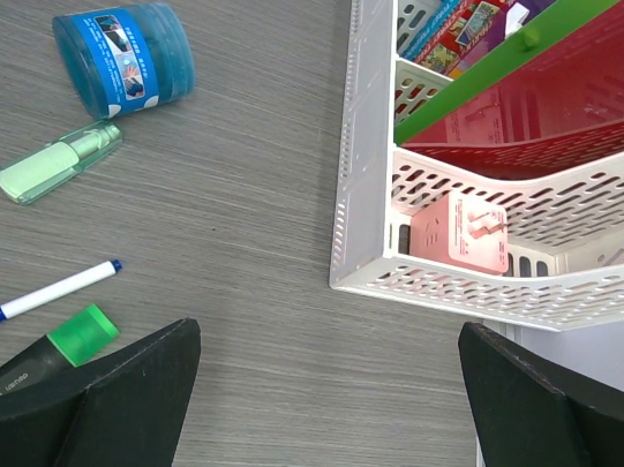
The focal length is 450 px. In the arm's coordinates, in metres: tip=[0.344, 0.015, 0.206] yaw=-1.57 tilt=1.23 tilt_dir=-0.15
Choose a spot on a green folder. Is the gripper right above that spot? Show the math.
Green folder: pixel (565, 16)
Going straight down, the gripper lands at: (226, 382)
Error right in the image ≈ 0.104 m
Error up in the image ≈ 0.151 m
Image right, in the arm's axes = (cos(yaw), sin(yaw)) = (cos(-1.57), sin(-1.57)) = (0.001, -1.000)
Image up, in the arm's axes = (-sin(yaw), cos(yaw)) = (1.000, 0.001)
Move = error right * image right + error up * image up = 0.104 * (0.001, -1.000) + 0.151 * (1.000, 0.001) = (0.151, -0.104) m
Goal = tip + move = (0.344, 0.015) + (0.151, -0.104) = (0.495, -0.089) m
Length of the move = sqrt(0.151^2 + (-0.104)^2) = 0.183 m
Lined up (within 0.02 m)? 0.183 >= 0.02, so no
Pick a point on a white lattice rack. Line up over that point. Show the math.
White lattice rack: pixel (611, 227)
Going straight down, the gripper lands at: (226, 382)
Error right in the image ≈ 0.315 m
Error up in the image ≈ 0.142 m
Image right, in the arm's axes = (cos(yaw), sin(yaw)) = (cos(-1.57), sin(-1.57)) = (0.001, -1.000)
Image up, in the arm's axes = (-sin(yaw), cos(yaw)) = (1.000, 0.001)
Move = error right * image right + error up * image up = 0.315 * (0.001, -1.000) + 0.142 * (1.000, 0.001) = (0.142, -0.315) m
Goal = tip + move = (0.344, 0.015) + (0.142, -0.315) = (0.486, -0.300) m
Length of the move = sqrt(0.142^2 + (-0.315)^2) = 0.346 m
Lined up before the move (within 0.02 m)? 0.346 >= 0.02, so no
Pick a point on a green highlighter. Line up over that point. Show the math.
Green highlighter: pixel (73, 343)
Going straight down, the gripper lands at: (226, 382)
Error right in the image ≈ -0.097 m
Error up in the image ≈ 0.018 m
Image right, in the arm's axes = (cos(yaw), sin(yaw)) = (cos(-1.57), sin(-1.57)) = (0.001, -1.000)
Image up, in the arm's axes = (-sin(yaw), cos(yaw)) = (1.000, 0.001)
Move = error right * image right + error up * image up = -0.097 * (0.001, -1.000) + 0.018 * (1.000, 0.001) = (0.018, 0.097) m
Goal = tip + move = (0.344, 0.015) + (0.018, 0.097) = (0.362, 0.112) m
Length of the move = sqrt(0.018^2 + 0.097^2) = 0.099 m
Lined up before the move (within 0.02 m)? 0.099 >= 0.02, so no
